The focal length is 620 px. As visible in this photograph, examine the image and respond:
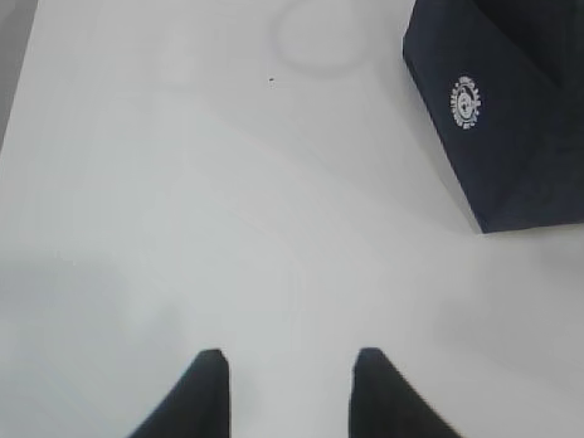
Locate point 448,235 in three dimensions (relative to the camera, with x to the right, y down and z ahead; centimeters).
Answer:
(8.5, 0.9, 34.0)

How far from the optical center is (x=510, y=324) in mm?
303

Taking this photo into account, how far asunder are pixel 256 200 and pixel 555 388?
0.602 feet

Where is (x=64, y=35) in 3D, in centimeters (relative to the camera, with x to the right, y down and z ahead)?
(-17.8, -14.3, 48.6)

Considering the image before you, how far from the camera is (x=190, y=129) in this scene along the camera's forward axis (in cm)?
40.7

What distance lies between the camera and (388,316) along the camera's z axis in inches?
12.18

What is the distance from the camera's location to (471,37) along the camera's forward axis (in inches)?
12.34

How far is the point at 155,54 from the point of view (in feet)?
1.52

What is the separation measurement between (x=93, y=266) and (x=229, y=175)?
97 mm

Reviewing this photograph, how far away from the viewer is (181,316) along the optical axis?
31.6 centimetres

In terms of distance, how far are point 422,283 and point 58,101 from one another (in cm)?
28.2

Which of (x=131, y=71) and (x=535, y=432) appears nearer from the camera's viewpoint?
(x=535, y=432)

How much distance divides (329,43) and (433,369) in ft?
0.87

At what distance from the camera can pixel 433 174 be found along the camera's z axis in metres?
0.37

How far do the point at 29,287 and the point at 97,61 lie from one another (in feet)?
0.67

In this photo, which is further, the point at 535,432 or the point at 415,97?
the point at 415,97

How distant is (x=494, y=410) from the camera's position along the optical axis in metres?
0.28

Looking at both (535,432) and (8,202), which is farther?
(8,202)

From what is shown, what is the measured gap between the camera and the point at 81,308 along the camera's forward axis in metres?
0.32

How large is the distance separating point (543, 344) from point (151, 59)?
1.076 ft

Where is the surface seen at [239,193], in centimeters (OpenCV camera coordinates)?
(-3.1, -1.5, 36.8)
